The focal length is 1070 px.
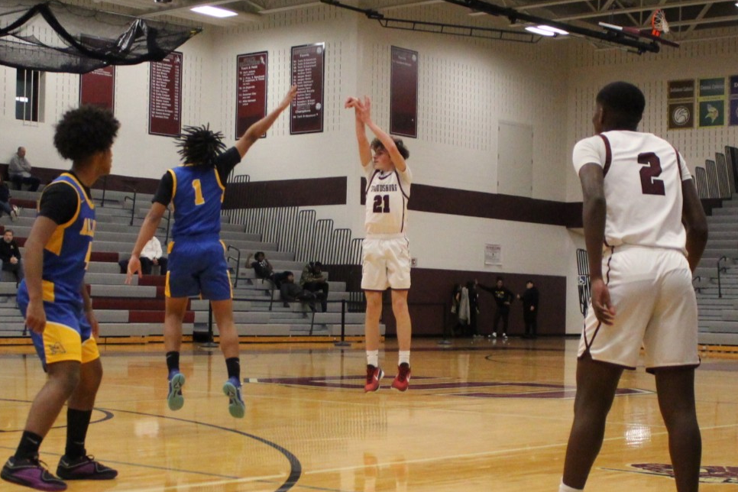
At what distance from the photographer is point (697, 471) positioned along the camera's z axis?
405 centimetres

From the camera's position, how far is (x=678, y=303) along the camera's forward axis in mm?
4028

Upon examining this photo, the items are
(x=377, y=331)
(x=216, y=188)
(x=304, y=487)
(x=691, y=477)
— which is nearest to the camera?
(x=691, y=477)

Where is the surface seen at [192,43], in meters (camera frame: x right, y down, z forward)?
(-4.65, -5.33, 28.25)

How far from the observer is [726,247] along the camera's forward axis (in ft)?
94.0

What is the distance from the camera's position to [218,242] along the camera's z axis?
23.1 ft

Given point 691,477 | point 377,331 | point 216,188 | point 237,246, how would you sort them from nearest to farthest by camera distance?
1. point 691,477
2. point 216,188
3. point 377,331
4. point 237,246

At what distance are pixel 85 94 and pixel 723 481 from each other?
2295cm

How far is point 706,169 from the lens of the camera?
30.1m

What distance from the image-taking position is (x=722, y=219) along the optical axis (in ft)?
97.5

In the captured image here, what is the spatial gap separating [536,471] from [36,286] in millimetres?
2559

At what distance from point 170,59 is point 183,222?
71.1 ft

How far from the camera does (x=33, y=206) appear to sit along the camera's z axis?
23.3 meters

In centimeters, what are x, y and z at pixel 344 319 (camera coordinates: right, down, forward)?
(-53, 163, 2361)

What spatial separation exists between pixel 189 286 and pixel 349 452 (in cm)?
181

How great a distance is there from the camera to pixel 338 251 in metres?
26.4

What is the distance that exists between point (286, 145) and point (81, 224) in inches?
892

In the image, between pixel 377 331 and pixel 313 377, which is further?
pixel 313 377

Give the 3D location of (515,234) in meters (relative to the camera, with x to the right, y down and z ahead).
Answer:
(4.18, -0.32, 30.61)

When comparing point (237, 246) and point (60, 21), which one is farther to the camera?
point (237, 246)

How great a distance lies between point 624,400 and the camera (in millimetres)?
9275

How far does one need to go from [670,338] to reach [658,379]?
0.19 m

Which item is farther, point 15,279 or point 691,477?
point 15,279
